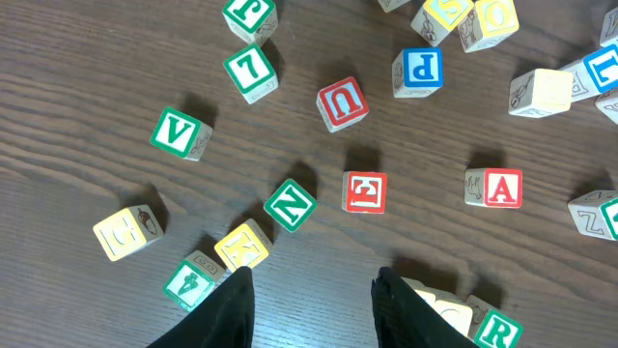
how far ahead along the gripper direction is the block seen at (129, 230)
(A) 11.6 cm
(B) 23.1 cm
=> A
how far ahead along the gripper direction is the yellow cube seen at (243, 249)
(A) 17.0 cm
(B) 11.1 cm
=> B
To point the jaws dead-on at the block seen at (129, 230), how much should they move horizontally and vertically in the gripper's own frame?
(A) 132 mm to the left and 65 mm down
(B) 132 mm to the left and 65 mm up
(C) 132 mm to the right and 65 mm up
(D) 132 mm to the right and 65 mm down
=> A
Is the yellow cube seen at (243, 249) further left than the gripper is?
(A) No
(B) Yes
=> B
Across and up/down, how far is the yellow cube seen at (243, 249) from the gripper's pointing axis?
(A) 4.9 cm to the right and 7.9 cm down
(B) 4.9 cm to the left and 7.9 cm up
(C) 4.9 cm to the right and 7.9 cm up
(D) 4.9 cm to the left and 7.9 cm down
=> D
